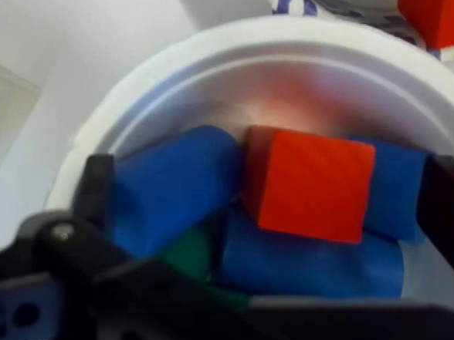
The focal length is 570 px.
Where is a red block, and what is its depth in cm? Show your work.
Position in the image: (310, 170)
Opposite edges: (245, 175), (367, 194)
Span in pixels = √((367 - 245)² + (194 - 175)²) = 123 px
Real span ≈ 3.7 cm
Depth = focal length × real span / span in pixels = 570 × 3.7 / 123 = 17.1 cm
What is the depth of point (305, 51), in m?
0.17
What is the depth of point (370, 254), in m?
0.17
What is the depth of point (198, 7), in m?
0.23
